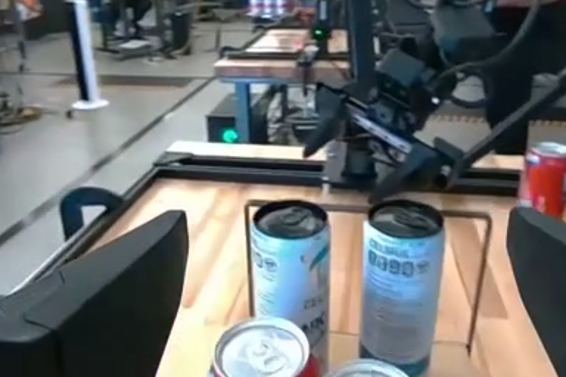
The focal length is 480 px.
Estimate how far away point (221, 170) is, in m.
0.869
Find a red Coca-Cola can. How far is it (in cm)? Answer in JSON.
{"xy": [263, 373], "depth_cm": 25.4}
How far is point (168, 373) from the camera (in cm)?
45.9
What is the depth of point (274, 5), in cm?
231.0
